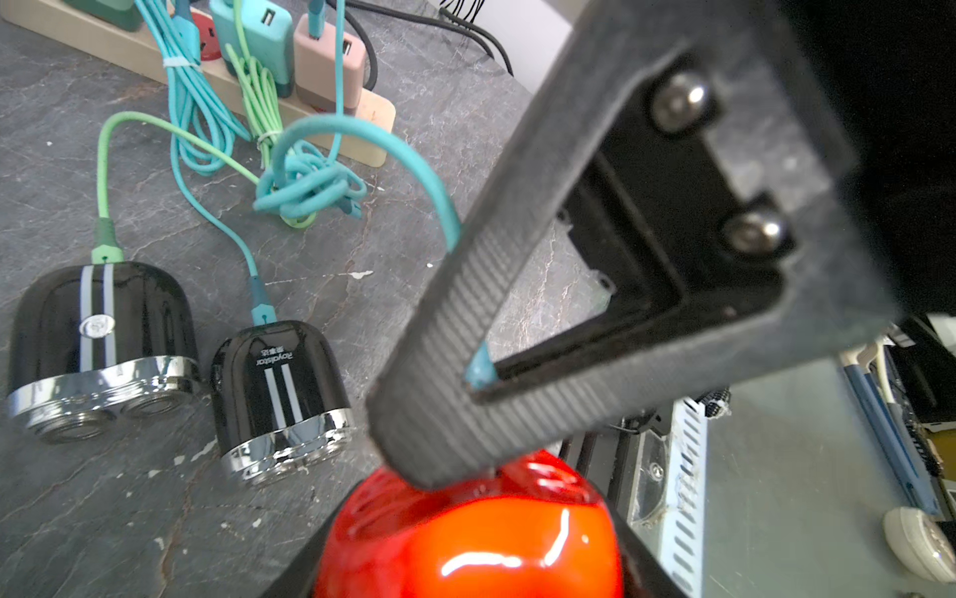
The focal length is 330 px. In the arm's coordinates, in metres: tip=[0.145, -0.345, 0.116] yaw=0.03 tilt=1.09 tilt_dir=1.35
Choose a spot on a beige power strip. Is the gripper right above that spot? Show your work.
Beige power strip: at (101, 46)
Going straight down, the gripper lands at: (475, 491)
Offset right in the image ≈ -0.226 m
Offset up in the image ≈ 0.248 m
Image right, in the arm's axes = (cos(yaw), sin(yaw)) = (cos(0.03), sin(0.03)) = (1.000, 0.030)
Image up, in the arm's axes = (-sin(yaw), cos(yaw)) = (-0.030, 1.000)
Move = offset right × image right + offset up × image up = -0.226 × (1.000, 0.030) + 0.248 × (-0.030, 1.000) = (-0.233, 0.241) m
New position = tip + move = (0.145, -0.345) + (-0.233, 0.241) = (-0.088, -0.104) m
Distance to move = √((-0.233)² + 0.241²) = 0.335 m
Lined up (within 0.02 m)? 0.335 ≥ 0.02, so no
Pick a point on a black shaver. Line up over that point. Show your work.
Black shaver: at (280, 401)
Going straight down, the gripper lands at: (475, 491)
Offset right in the image ≈ -0.061 m
Offset up in the image ≈ 0.039 m
Image right, in the arm's axes = (cos(yaw), sin(yaw)) = (cos(0.03), sin(0.03)) = (1.000, 0.030)
Image up, in the arm's axes = (-sin(yaw), cos(yaw)) = (-0.030, 1.000)
Move = offset right × image right + offset up × image up = -0.061 × (1.000, 0.030) + 0.039 × (-0.030, 1.000) = (-0.062, 0.037) m
New position = tip + move = (0.145, -0.345) + (-0.062, 0.037) = (0.083, -0.308) m
Distance to move = √((-0.062)² + 0.037²) = 0.072 m
Lined up already (within 0.02 m)? 0.072 ≥ 0.02, so no
